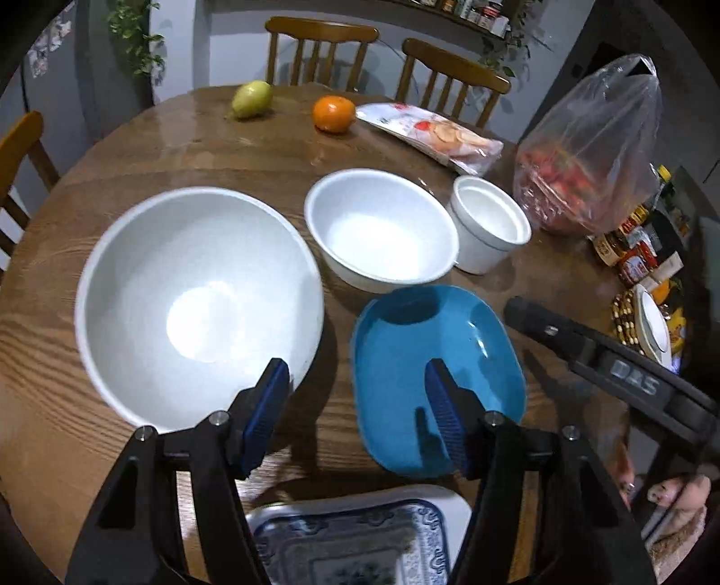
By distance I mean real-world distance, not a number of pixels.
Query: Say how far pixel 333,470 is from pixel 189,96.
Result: Around 61.7cm
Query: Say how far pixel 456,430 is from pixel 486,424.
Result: Around 1.1cm
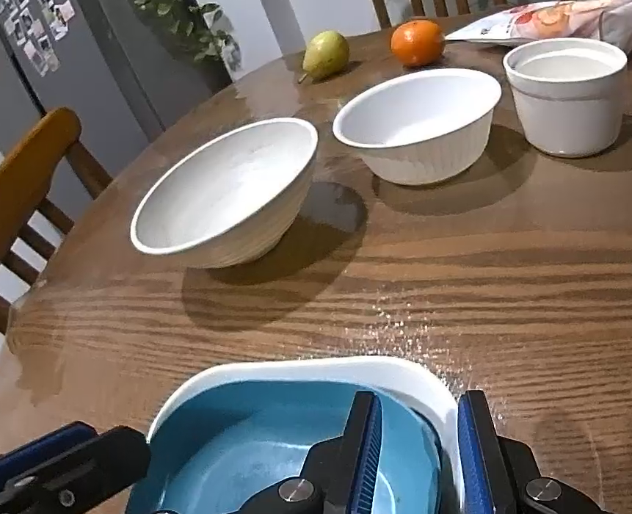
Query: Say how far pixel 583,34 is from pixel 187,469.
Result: Around 43.9cm
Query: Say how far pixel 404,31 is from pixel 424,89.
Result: Around 17.3cm
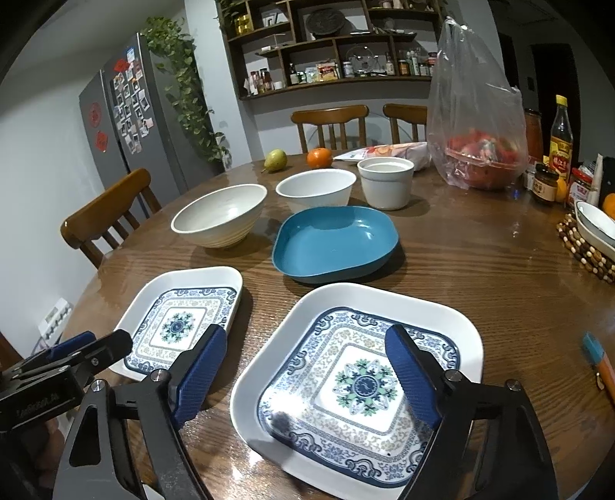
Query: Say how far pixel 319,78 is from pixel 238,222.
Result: Around 126.7cm
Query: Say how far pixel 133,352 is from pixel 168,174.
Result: Around 125.1cm
